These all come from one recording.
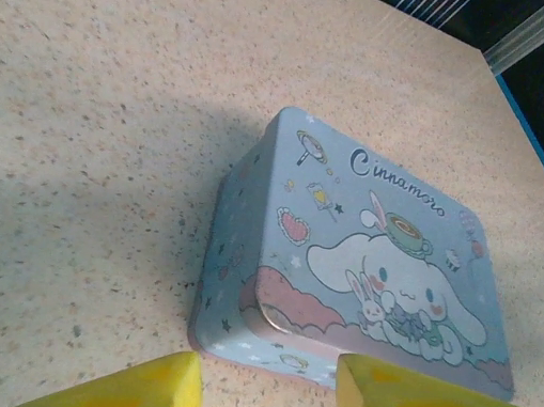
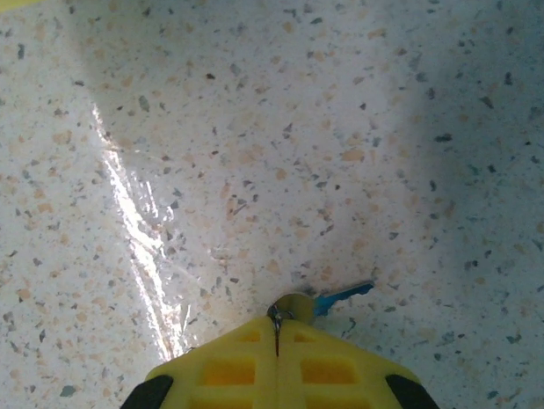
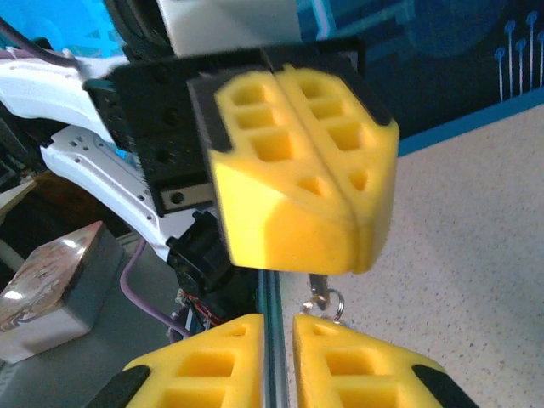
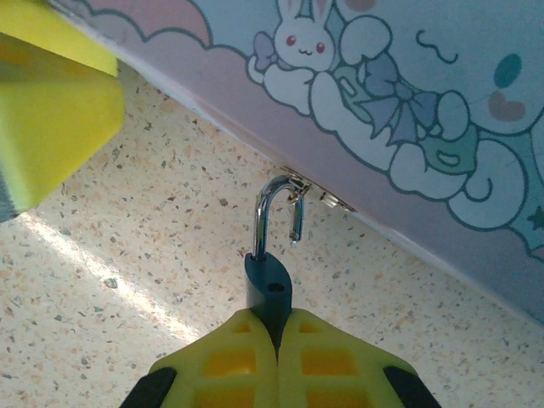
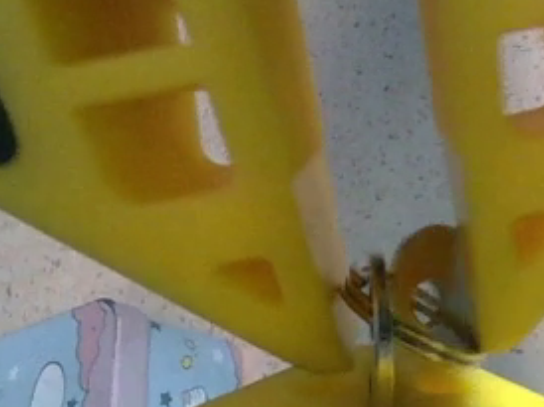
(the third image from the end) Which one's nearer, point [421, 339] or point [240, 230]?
Point [240, 230]

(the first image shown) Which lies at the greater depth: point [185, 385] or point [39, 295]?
Point [39, 295]

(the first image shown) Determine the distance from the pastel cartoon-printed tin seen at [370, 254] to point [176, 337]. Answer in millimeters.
Approximately 109 mm

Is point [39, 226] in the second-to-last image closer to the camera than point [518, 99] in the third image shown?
Yes

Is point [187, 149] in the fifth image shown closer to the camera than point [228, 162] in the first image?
Yes

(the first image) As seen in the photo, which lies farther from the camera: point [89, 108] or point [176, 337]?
Point [89, 108]

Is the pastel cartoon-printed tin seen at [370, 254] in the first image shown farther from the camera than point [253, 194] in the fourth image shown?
Yes

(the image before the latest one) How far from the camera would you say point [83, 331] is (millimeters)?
Approximately 150 mm

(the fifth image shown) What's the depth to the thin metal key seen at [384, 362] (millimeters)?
Approximately 76 mm

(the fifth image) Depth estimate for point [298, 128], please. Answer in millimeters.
Approximately 70 mm

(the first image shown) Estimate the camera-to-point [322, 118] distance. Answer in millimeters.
Approximately 382 mm

